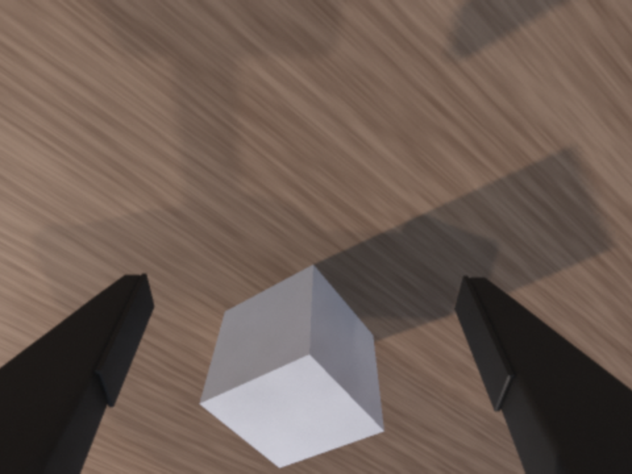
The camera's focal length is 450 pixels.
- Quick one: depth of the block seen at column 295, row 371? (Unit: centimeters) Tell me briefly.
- Around 13.4 cm.
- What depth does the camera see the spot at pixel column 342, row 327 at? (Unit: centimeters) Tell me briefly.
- Depth: 16.2 cm.
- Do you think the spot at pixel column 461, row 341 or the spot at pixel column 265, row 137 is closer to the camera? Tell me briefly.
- The spot at pixel column 265, row 137 is closest.
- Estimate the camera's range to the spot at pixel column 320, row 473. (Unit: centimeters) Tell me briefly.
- It's 24.4 cm away.
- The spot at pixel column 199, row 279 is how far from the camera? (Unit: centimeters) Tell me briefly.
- The depth is 17.2 cm.
